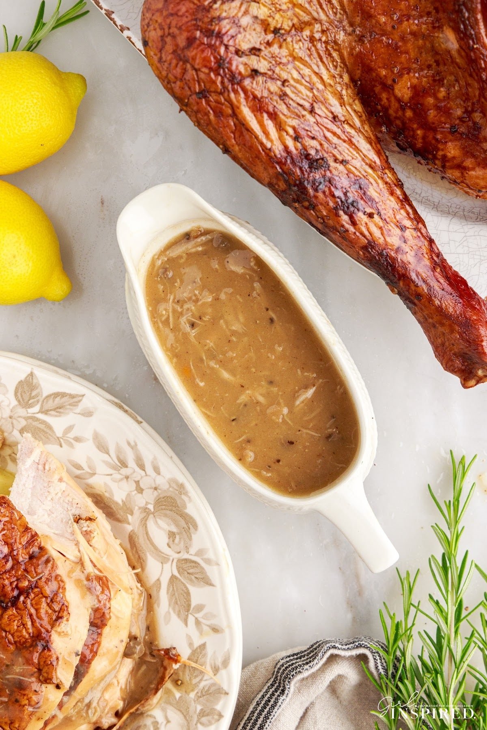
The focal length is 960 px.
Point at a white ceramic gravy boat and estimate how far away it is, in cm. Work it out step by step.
Location: (137, 256)
Edge pixels: (140, 195), (388, 565)
Apparent size = √((388 - 140)² + (565 - 195)²) = 445 px
True size ≈ 22.1 cm
Distance = focal length × true size / apparent size = 960 × 22.1 / 445 = 47.7 cm
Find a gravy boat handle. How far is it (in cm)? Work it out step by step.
Location: (358, 525)
Edge pixels: (333, 489), (389, 567)
Apparent size = √((389 - 333)² + (567 - 489)²) = 96 px
True size ≈ 4.7 cm
Distance = focal length × true size / apparent size = 960 × 4.7 / 96 = 47.0 cm
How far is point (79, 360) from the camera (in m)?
0.555
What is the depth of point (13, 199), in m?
0.517
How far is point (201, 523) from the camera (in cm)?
50.4
